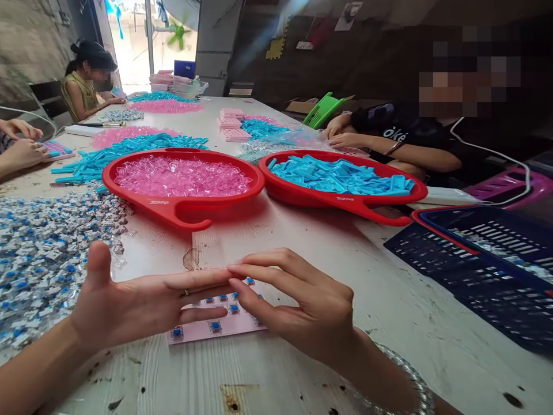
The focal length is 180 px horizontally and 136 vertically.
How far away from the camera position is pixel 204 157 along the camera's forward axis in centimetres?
43.0

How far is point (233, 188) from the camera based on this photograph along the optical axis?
41.6cm

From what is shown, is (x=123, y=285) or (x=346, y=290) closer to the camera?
(x=123, y=285)

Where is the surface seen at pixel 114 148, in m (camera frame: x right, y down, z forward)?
(-0.444, -0.242, 0.392)

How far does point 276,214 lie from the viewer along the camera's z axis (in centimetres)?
46.8

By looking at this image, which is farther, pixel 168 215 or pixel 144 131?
pixel 144 131

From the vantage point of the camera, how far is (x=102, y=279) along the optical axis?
0.104m

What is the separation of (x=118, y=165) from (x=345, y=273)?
50.0cm

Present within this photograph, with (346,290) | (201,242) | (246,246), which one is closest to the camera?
(346,290)

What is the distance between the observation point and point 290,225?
1.481 ft

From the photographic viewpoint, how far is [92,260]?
98 mm

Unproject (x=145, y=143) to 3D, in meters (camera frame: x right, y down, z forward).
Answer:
(-0.361, -0.261, 0.435)

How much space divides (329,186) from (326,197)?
0.064 m

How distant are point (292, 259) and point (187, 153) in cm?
40.0

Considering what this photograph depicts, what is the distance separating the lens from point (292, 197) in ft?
1.449

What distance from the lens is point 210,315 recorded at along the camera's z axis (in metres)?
0.173

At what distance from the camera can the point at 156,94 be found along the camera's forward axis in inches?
46.83

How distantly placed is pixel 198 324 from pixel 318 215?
1.294ft

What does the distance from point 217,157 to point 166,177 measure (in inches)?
6.17

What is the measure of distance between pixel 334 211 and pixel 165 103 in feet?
4.291

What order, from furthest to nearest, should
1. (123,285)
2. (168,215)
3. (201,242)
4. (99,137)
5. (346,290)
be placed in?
(99,137) → (201,242) → (168,215) → (346,290) → (123,285)

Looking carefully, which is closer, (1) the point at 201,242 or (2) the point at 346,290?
(2) the point at 346,290

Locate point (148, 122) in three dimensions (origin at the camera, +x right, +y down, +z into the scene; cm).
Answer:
(-62.3, -61.8, 78.1)
